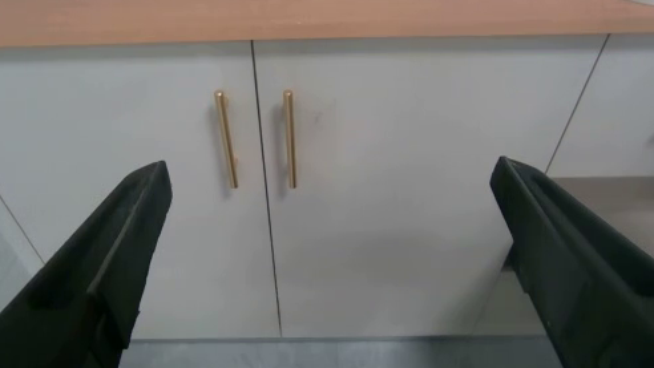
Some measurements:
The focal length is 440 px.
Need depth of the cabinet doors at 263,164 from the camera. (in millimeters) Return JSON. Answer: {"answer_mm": 496}
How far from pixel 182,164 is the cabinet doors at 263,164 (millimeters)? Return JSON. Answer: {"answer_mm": 94}
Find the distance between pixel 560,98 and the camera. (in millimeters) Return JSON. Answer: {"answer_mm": 461}
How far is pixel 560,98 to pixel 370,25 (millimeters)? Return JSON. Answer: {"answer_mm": 223}
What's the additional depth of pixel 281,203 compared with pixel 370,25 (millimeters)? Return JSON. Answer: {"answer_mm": 150}
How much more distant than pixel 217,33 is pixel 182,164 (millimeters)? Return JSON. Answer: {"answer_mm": 103}
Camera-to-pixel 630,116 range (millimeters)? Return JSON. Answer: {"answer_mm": 480}
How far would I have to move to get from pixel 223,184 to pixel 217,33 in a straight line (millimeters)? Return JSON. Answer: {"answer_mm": 186}
